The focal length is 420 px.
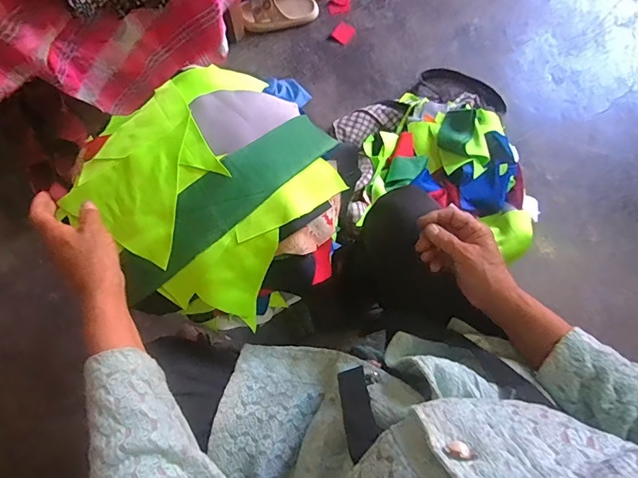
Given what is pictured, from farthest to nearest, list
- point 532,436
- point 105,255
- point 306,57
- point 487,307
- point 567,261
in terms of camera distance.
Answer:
point 306,57, point 567,261, point 487,307, point 105,255, point 532,436

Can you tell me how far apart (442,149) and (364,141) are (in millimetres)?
179

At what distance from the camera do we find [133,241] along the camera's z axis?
492 mm

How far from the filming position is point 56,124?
3.355 feet

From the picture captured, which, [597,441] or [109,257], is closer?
[597,441]

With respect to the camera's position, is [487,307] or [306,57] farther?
[306,57]

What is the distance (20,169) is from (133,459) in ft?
3.36

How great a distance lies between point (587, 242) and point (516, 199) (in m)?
0.20

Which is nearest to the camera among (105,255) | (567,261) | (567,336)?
(105,255)

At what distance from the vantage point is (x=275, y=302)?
1.803 ft

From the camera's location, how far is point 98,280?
0.37 meters

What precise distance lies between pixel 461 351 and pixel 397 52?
3.052 feet

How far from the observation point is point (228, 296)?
514 millimetres

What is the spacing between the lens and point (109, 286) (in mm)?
378

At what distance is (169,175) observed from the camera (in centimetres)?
49.9

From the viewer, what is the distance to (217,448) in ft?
1.52

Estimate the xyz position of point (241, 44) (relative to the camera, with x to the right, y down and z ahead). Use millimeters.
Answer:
(-218, -538, 1123)

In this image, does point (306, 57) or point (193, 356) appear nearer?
point (193, 356)

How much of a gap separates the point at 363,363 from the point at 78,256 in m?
0.33

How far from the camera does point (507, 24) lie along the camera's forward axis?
117.3 centimetres

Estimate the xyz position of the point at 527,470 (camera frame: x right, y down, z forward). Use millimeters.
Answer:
(126, 142, 273)

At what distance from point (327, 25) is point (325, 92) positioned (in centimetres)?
22.6

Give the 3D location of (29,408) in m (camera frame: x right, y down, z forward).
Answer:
(-0.625, 0.366, 0.846)
